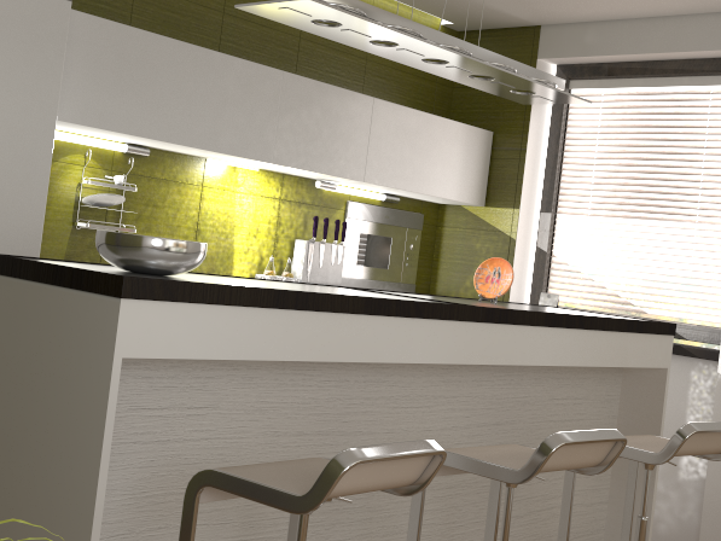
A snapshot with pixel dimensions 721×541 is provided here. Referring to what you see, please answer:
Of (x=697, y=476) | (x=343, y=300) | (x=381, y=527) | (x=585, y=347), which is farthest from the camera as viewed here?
(x=697, y=476)

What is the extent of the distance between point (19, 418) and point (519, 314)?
1794 millimetres

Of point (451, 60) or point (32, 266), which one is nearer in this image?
point (32, 266)

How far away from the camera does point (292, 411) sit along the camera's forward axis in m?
3.29

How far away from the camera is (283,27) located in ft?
17.4

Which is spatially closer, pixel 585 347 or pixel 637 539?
pixel 637 539

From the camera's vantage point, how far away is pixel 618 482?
4.83 m

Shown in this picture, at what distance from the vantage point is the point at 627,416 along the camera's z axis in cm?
482

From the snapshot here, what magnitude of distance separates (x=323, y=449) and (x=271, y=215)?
2154mm

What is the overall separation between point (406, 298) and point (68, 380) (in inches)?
52.2

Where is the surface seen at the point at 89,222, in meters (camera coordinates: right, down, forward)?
(-1.17, -0.21, 4.56)

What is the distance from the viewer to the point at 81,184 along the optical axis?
14.8 feet

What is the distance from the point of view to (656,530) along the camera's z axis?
5.39 meters

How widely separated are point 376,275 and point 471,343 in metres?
2.42

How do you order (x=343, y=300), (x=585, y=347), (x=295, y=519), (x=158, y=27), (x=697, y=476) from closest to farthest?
1. (x=295, y=519)
2. (x=343, y=300)
3. (x=585, y=347)
4. (x=158, y=27)
5. (x=697, y=476)

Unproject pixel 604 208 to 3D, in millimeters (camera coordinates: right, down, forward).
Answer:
(1325, -341, 5910)

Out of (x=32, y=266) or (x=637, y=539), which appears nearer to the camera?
(x=32, y=266)

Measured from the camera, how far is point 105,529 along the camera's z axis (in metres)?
2.80

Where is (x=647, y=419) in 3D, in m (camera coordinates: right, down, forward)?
(1.24, 0.64, 4.76)

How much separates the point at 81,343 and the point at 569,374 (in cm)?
246

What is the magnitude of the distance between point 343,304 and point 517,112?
3.27 m

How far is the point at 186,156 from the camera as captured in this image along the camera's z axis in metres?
4.92

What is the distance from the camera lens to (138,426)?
2.85m
